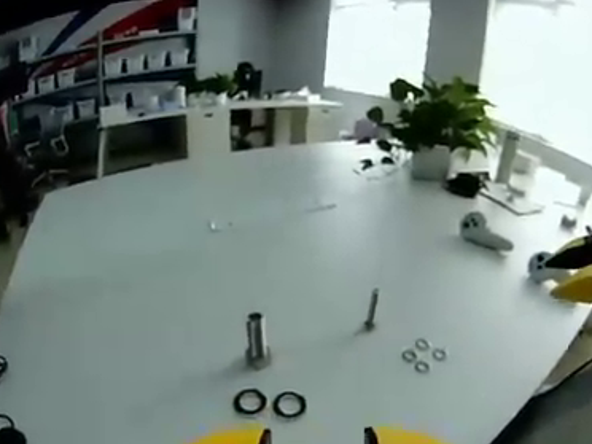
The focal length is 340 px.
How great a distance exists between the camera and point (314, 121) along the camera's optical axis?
345.9 cm

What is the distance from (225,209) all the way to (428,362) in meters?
0.53

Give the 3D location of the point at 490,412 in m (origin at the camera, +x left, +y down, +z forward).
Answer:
(-0.211, 0.197, 0.274)

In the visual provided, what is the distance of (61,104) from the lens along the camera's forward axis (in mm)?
3925

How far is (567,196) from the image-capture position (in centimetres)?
113.1

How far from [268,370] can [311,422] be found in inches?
3.20

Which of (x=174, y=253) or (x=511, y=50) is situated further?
(x=511, y=50)

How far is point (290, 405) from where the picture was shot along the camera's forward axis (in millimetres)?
298

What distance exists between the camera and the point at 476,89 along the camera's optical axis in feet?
2.74

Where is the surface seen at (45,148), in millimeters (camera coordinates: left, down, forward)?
(3301, -1132, 3498)

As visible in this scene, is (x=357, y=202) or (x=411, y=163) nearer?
(x=357, y=202)

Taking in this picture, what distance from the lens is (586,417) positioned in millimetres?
192

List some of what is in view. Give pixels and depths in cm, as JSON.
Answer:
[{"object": "thin threaded stud", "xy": [371, 309], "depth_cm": 38.7}, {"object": "potted plant", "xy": [440, 123], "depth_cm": 91.1}, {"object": "thicker metal stud", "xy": [255, 339], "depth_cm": 32.8}, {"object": "white table", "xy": [145, 290], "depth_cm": 46.0}]

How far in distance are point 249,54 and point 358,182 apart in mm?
4970

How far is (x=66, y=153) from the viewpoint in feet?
12.02

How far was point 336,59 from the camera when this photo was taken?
3990mm

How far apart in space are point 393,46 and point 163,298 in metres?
3.63

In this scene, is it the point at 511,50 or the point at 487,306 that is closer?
the point at 487,306
